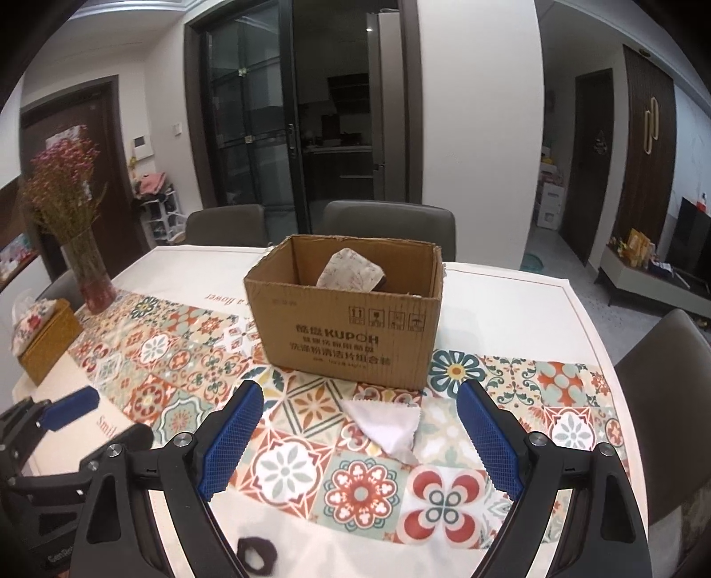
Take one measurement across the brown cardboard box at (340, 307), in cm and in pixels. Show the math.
True size: about 20.5 cm
Opposite edges: (332, 377), (349, 237)
Size in the image = sqrt((349 - 332)^2 + (377 - 237)^2) = 141 px
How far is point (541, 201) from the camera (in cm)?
264.7
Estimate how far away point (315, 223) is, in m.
2.869
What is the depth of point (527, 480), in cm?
5.4
